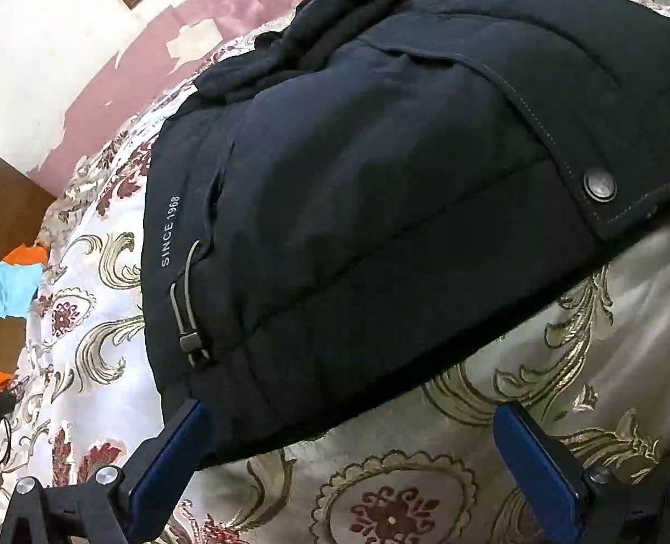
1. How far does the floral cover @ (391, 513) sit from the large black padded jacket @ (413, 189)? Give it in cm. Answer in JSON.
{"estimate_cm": 13.8}
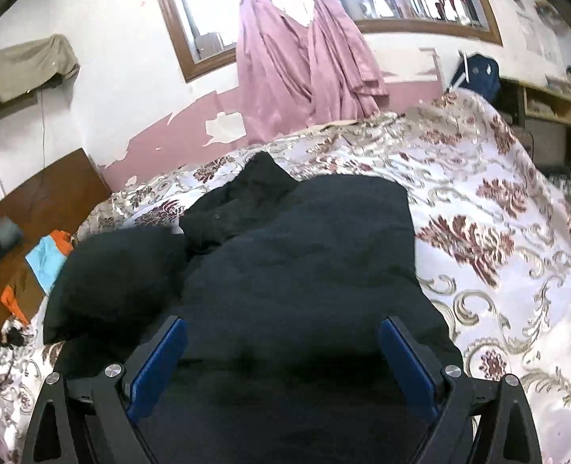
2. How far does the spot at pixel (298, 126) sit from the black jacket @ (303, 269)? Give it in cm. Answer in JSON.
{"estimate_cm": 100.2}
